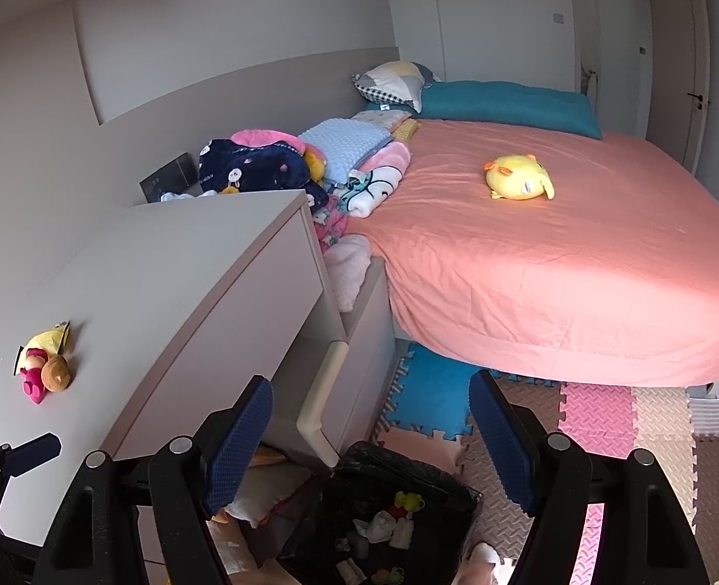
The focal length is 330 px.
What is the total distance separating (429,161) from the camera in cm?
113.7

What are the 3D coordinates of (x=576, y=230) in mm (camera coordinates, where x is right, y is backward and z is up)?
(581, -720, 169)

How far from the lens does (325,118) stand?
1369mm

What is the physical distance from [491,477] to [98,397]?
0.89 metres

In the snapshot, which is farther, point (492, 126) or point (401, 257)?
point (492, 126)

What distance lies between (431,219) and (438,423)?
1.943 feet

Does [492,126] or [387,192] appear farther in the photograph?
[492,126]

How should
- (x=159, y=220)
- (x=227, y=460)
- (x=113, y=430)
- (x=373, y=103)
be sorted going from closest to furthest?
(x=227, y=460) → (x=113, y=430) → (x=159, y=220) → (x=373, y=103)

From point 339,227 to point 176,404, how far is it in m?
0.65

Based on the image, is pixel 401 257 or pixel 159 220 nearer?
pixel 159 220

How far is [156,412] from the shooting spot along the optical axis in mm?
235

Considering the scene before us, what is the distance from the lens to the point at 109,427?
0.618 ft

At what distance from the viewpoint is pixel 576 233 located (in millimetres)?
713

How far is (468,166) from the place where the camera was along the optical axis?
1081 mm

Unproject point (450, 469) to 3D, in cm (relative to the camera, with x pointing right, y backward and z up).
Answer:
(24.8, -78.1, -48.9)

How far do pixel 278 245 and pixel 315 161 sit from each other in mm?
453

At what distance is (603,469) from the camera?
6.0cm

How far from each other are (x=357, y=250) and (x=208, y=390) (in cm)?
53.0

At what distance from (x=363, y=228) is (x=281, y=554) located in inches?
31.72

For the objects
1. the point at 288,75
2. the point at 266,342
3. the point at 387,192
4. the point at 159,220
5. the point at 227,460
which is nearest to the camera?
the point at 227,460

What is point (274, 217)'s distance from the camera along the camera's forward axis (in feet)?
1.27

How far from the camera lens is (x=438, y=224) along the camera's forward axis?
81.7 cm

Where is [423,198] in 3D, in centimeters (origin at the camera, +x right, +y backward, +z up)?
(19.0, -92.7, 28.1)
